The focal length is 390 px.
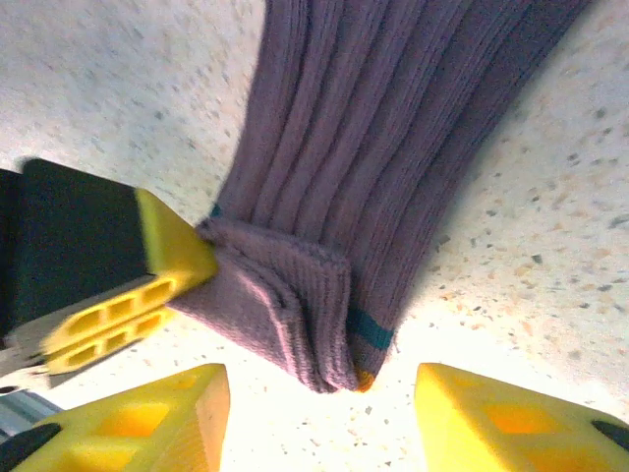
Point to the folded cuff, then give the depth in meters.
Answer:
[295,304], 0.130 meters

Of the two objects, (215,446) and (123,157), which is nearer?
(215,446)

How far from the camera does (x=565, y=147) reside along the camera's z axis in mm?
101

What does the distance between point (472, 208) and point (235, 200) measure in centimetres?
8.9

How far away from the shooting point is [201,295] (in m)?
0.146

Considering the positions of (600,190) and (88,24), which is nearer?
(600,190)

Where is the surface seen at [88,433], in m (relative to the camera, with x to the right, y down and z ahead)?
(-0.037, 0.032, 0.062)

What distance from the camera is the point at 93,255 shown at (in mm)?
111

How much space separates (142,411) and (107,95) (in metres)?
0.172

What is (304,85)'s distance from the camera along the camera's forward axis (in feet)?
0.445

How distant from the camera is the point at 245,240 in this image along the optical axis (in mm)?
143

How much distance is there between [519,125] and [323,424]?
12.8 centimetres

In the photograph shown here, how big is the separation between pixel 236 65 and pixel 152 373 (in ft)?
0.527

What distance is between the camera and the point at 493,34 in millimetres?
102

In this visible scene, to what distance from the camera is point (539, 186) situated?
0.347 ft

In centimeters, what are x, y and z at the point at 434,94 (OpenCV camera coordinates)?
(3.6, -4.4, 11.5)

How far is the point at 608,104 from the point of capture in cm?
9.6

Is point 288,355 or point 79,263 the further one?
point 288,355
